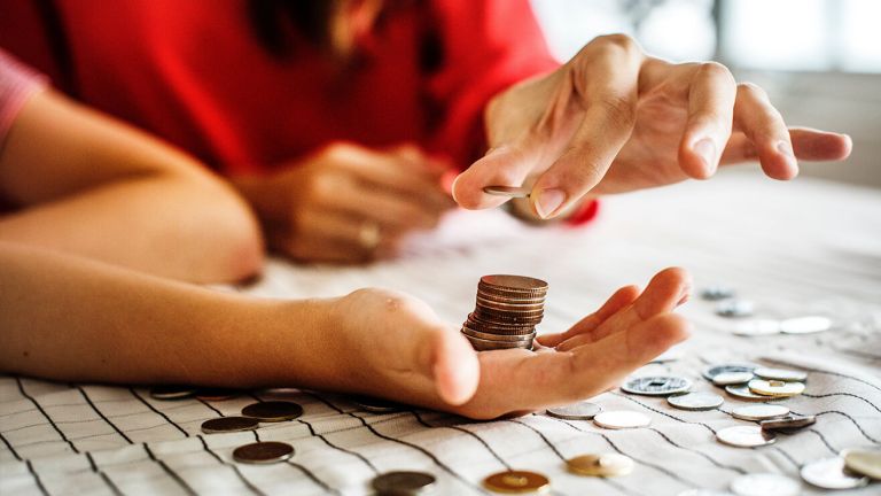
How much distance separates the camera from the single coin near column 656, row 385?
[A] 25.2 centimetres [B] 51.1 centimetres [C] 103.6 centimetres [D] 12.4 centimetres

[B]

Estimate depth: the silver coin near column 832, row 474.
[A] 41.5 centimetres [B] 29.1 centimetres

[A]

Compute the depth of the coin on table near column 516, row 482 in camera coordinates.
[A] 19.2 centimetres [B] 41.2 centimetres

[B]

depth from camera for the point at column 251, row 322
[A] 50.3 centimetres [B] 104.1 centimetres

[A]

Is it the point at column 574, row 181 or the point at column 646, row 130 that's closer to the camera?
[A] the point at column 574, row 181 [B] the point at column 646, row 130

[A]

Length of the straight line joining the silver coin near column 832, row 474 and the coin on table near column 516, row 482?
[A] 10.5 centimetres [B] 5.3 centimetres

[A]

Let me know the depth of the point at column 286, row 315.
[A] 78.0 centimetres [B] 49.9 centimetres

[B]

What is the Euclidean distance between the single coin near column 656, row 385 and the point at column 286, row 315?
[A] 15.3 centimetres [B] 9.9 centimetres

[A]

